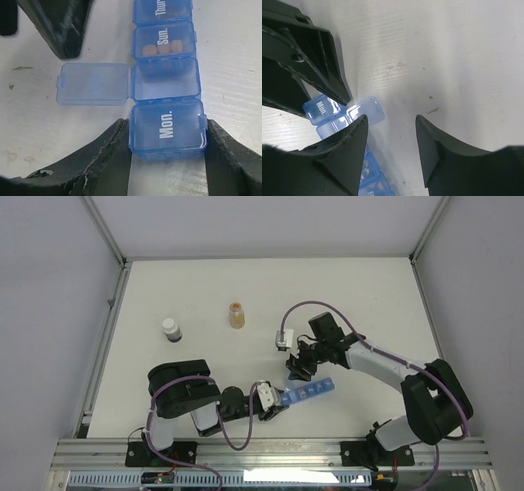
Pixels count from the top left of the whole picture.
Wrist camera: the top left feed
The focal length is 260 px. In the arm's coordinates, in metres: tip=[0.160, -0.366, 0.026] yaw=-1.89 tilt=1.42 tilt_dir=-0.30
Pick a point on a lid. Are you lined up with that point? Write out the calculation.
Lid: at (92, 83)
Going straight down, the gripper lands at: (168, 126)
Offset right in the picture: about -0.051 m
Offset up in the picture: about 0.032 m
Picture right, in the arm's axes = (cos(yaw), sin(yaw)) = (cos(-1.89), sin(-1.89)) = (-0.314, -0.949)
Picture up, in the arm's axes = (-sin(yaw), cos(yaw)) = (0.949, -0.314)
Move = offset right * picture right + offset up * picture up = -0.051 * (-0.314, -0.949) + 0.032 * (0.949, -0.314) = (0.046, 0.038) m
New position = tip + move = (0.160, -0.366) + (0.046, 0.038) = (0.206, -0.328) m
Length of the move = sqrt(0.046^2 + 0.038^2) = 0.060 m
Lined up (within 0.02 m)? 0.060 >= 0.02, so no
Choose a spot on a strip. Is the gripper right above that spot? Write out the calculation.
Strip: at (163, 5)
Going straight down, the gripper lands at: (168, 126)
Offset right in the picture: about -0.003 m
Offset up in the picture: about 0.079 m
Picture right, in the arm's axes = (cos(yaw), sin(yaw)) = (cos(-1.89), sin(-1.89)) = (-0.314, -0.949)
Picture up, in the arm's axes = (-sin(yaw), cos(yaw)) = (0.949, -0.314)
Move = offset right * picture right + offset up * picture up = -0.003 * (-0.314, -0.949) + 0.079 * (0.949, -0.314) = (0.076, -0.022) m
New position = tip + move = (0.160, -0.366) + (0.076, -0.022) = (0.236, -0.388) m
Length of the move = sqrt(0.076^2 + (-0.022)^2) = 0.079 m
Lined up (within 0.02 m)? 0.079 >= 0.02, so no
